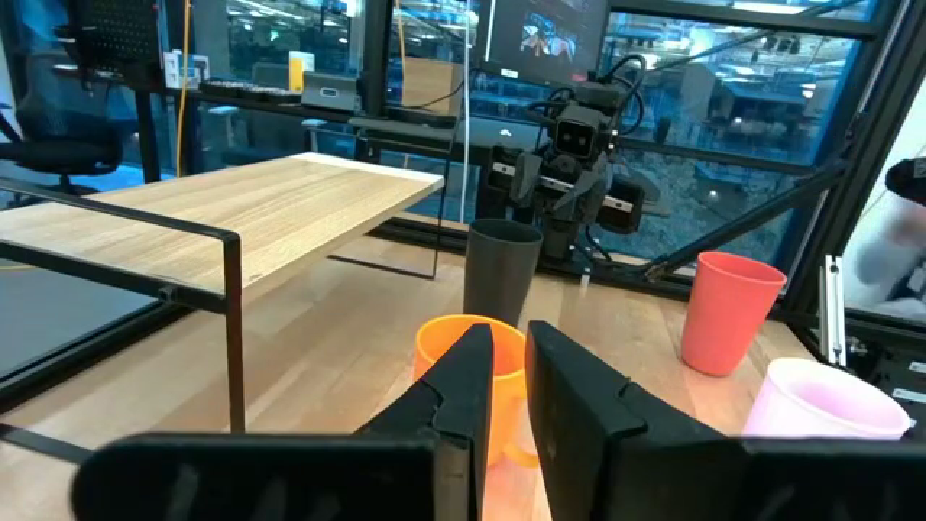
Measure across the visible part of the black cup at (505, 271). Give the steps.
Real size ≈ 7.0 cm
Opposite edges: (466, 262), (532, 278)
Size in pixels = √((532 - 466)² + (278 - 262)²) = 68 px
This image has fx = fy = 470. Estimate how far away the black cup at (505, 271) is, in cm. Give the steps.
Distance = focal length · real size / size in pixels = 470 · 7.0 / 68 = 48.4 cm
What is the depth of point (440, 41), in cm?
132.0
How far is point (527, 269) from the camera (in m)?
0.475
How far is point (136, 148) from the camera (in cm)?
313.1
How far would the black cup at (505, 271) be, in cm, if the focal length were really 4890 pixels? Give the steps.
Distance = focal length · real size / size in pixels = 4890 · 7.0 / 68 = 503.4 cm
